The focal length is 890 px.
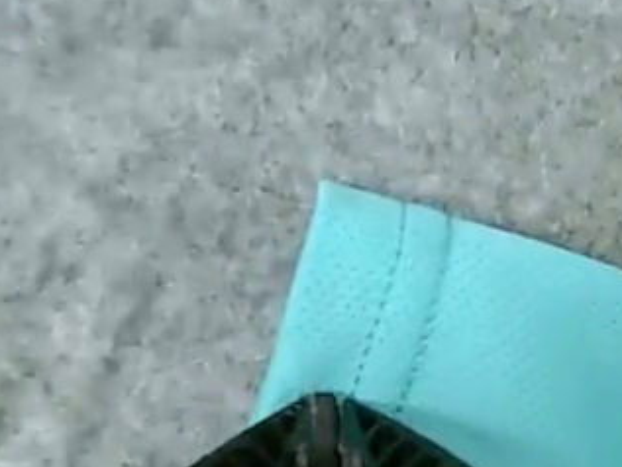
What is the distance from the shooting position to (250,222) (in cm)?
12.9

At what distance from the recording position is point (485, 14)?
0.436 ft

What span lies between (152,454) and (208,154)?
4.3cm

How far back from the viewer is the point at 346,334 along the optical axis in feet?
0.411

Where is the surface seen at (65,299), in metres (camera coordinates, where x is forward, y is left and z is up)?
(0.127, 0.034, -0.009)

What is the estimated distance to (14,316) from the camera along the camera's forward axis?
12.7 centimetres

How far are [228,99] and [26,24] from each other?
2.9 cm

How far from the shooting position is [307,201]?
0.425ft

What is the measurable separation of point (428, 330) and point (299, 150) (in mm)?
32

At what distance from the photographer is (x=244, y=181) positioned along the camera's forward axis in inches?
5.09

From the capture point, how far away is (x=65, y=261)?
0.419 feet

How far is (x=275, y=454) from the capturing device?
0.374 ft

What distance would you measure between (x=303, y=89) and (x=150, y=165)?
2.4cm

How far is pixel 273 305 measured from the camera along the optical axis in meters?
0.128

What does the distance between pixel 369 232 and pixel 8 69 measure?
55 millimetres

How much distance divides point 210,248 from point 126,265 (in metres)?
0.012

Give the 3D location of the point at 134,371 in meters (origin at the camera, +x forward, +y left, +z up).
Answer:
(0.127, 0.025, -0.020)

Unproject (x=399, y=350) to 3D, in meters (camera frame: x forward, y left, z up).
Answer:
(0.125, -0.012, -0.016)
